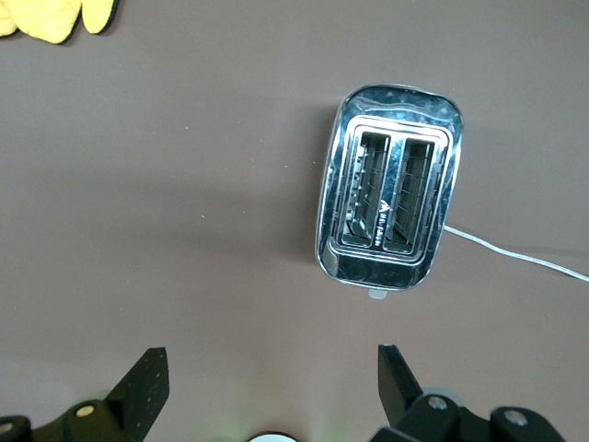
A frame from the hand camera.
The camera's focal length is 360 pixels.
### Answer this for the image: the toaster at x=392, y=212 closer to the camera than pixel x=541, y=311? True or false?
True.

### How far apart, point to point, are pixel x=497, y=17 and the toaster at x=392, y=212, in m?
Just about 0.378 m.

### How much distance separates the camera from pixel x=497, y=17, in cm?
54.7 cm.

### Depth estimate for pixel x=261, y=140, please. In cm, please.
Roughly 60.3 cm from the viewpoint.

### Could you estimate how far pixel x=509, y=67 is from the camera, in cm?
Its depth is about 56.0 cm.

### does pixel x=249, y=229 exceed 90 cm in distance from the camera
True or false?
False.

